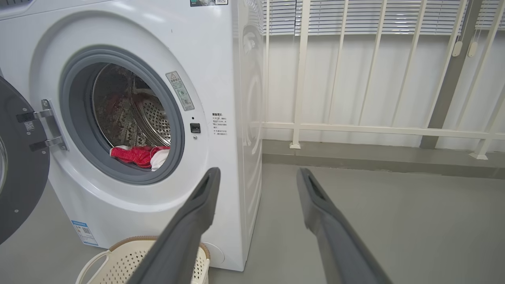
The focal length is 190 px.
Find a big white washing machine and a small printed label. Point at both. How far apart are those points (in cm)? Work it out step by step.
Big white washing machine: pixel (90, 49), depth ≈ 38.9 cm
Small printed label: pixel (176, 82), depth ≈ 38.5 cm
Difference across the image ≈ 20.0 cm
Depth difference = 38.9 − 38.5 = 0.4 cm
Total distance = √(difference across the image² + depth difference²) = √(20.0² + 0.4²) = 20.0 cm
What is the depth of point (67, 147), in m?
0.496
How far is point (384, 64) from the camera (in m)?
1.075
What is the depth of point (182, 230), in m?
0.062
